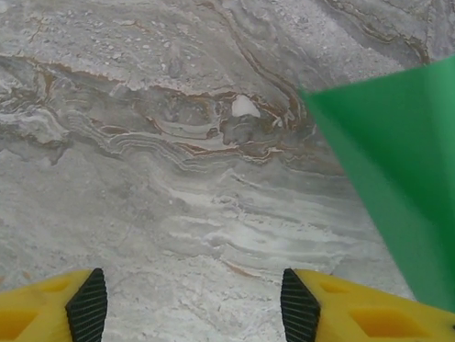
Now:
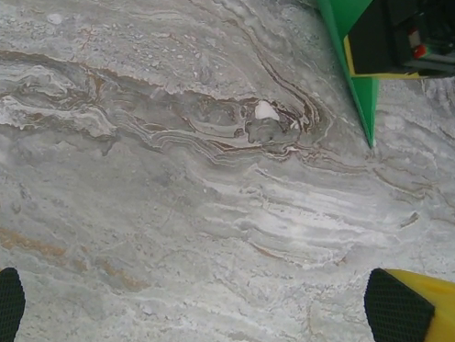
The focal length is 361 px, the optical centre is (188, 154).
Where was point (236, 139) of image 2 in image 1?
[209, 140]
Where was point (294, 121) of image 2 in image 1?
[277, 118]
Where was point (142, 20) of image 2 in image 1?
[103, 6]
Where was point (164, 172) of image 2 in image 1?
[123, 182]
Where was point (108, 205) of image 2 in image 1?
[56, 223]
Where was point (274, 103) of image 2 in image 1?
[255, 97]
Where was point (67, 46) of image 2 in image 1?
[13, 38]
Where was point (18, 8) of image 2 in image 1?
out of view
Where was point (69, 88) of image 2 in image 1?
[14, 87]
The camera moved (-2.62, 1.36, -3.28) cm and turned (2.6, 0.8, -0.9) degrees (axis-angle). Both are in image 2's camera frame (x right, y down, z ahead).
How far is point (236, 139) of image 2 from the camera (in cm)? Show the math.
Same point in image 1: (209, 140)
Lens distortion: small
Without the rotation = (209, 140) rotated by (-2.6, -0.8, 0.9) degrees = (204, 157)
Disparity in x = 204 − 236 = -32 px
Pixels from centre = 204 − 188 = 16 px
Depth = (focal length × move right − pixels from centre × move ahead) ÷ disparity = (361 × (-2.62) − 16 × (-3.28)) ÷ (-32) = (-945.82 − (-52.48)) ÷ (-32) = -893.34 ÷ (-32) = 27.9 cm
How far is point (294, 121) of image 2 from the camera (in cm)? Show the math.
Same point in image 1: (277, 118)
Lens distortion: small
Without the rotation = (277, 118) rotated by (-2.6, -0.8, 0.9) degrees = (272, 136)
Disparity in x = 272 − 294 = -22 px
Pixels from centre = 272 − 188 = 84 px
Depth = (focal length × move right − pixels from centre × move ahead) ÷ disparity = (361 × (-2.62) − 84 × (-3.28)) ÷ (-22) = (-945.82 − (-275.52)) ÷ (-22) = -670.3 ÷ (-22) = 30.5 cm
